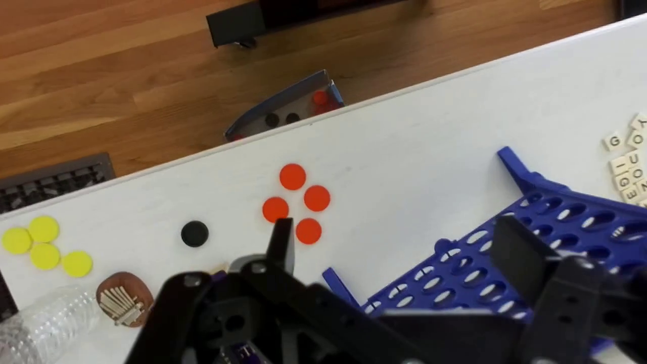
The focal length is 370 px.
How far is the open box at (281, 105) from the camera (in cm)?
80.9
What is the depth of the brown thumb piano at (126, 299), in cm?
42.9
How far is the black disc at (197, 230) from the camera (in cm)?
48.0
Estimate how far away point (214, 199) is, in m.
0.450
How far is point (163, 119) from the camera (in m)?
1.054
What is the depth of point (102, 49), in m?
1.023
